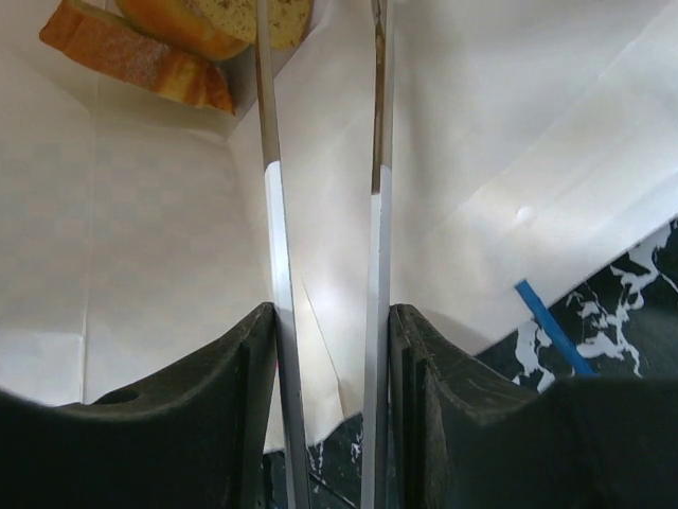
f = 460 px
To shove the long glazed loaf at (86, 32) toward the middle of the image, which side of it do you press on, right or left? left
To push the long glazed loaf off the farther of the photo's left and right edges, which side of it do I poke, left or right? left
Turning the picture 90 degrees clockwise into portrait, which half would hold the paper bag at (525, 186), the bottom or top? bottom
